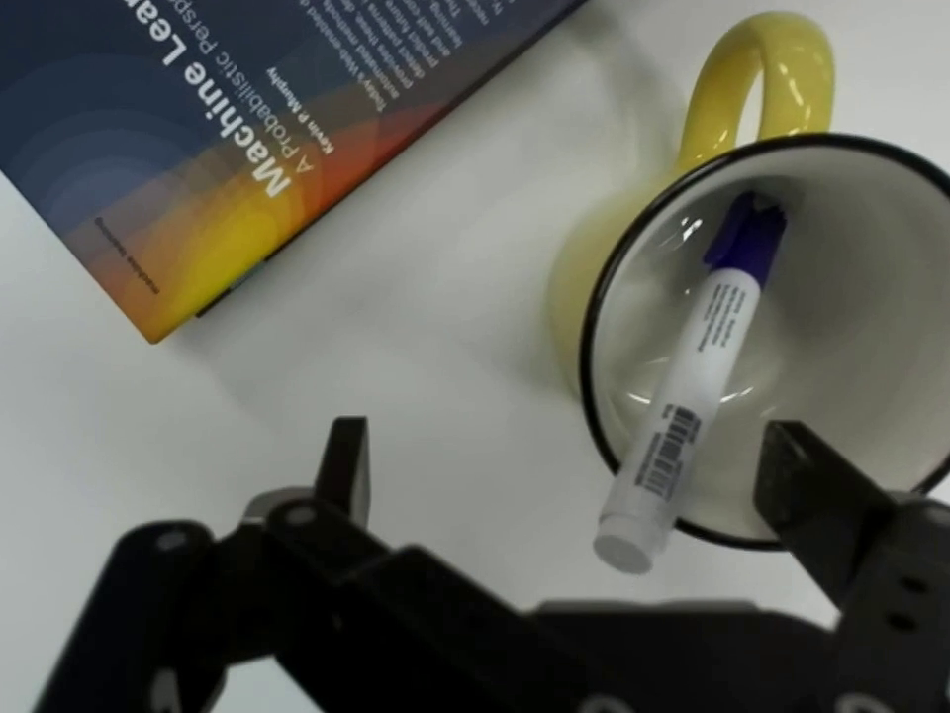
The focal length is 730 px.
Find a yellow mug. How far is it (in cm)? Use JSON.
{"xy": [902, 256], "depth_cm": 17.7}
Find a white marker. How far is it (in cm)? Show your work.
Position in the image: (696, 366)
Endpoints: (663, 374), (722, 396)
Size in pixels = sqrt((722 - 663)**2 + (396 - 374)**2) = 63 px
Real size ~ 1.4 cm
Depth = focal length * real size / size in pixels = 730 * 1.4 / 63 = 16.2 cm
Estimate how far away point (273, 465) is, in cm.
26.2
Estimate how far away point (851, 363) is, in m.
0.203
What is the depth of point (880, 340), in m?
0.193
